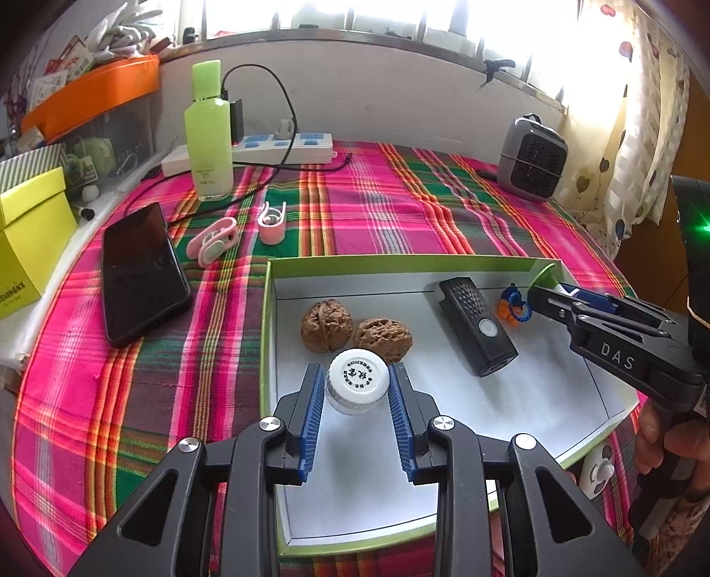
Measured from the camera, the small blue-and-orange trinket at pixel (x=513, y=307) sits behind the small white-capped jar at pixel (x=357, y=374) by 6 cm.
A straight line from the black remote at pixel (x=475, y=331) to the black phone at pixel (x=138, y=271) would be 24 cm long.
From the camera's viewpoint, the farther of the power strip at pixel (x=275, y=147) and the shallow green-rimmed box at pixel (x=400, y=263) is the power strip.
The image puts the black phone at pixel (x=138, y=271) at a depth of 16 cm.
